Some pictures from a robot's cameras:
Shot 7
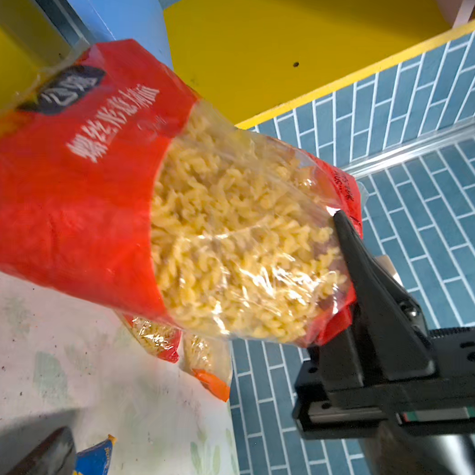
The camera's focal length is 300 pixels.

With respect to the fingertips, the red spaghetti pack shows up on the left side of the frame.
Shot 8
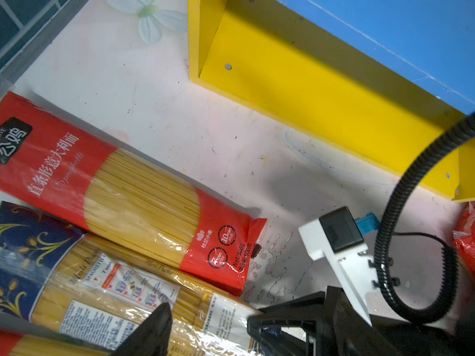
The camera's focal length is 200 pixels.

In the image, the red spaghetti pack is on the left.
